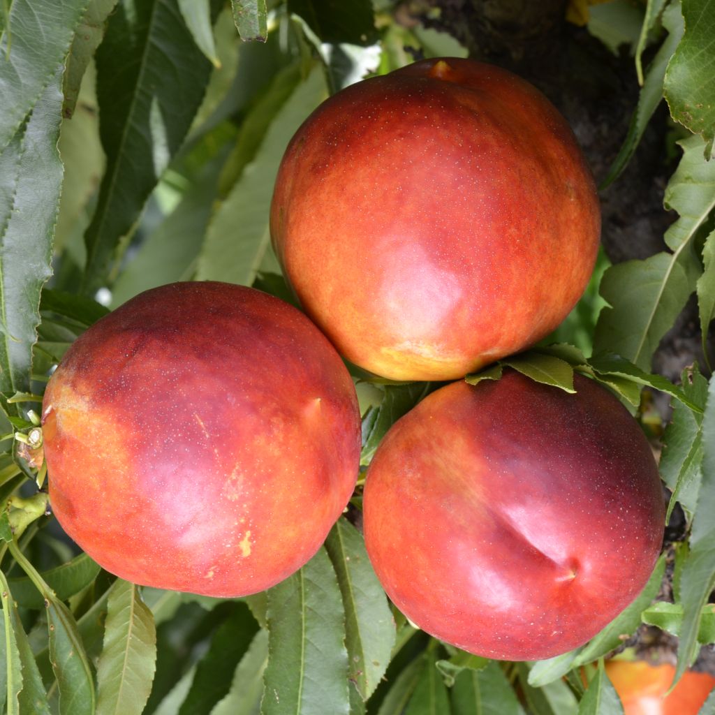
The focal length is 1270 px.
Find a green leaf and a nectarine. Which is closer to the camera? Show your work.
Green leaf: pixel (255, 197), depth ~ 37.9 cm
Nectarine: pixel (436, 218), depth ~ 24.6 cm
Compare the depths: 24.6 < 37.9
Closer to the camera: nectarine
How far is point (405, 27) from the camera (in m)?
0.38
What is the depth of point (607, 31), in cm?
35.3
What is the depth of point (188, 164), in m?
0.47
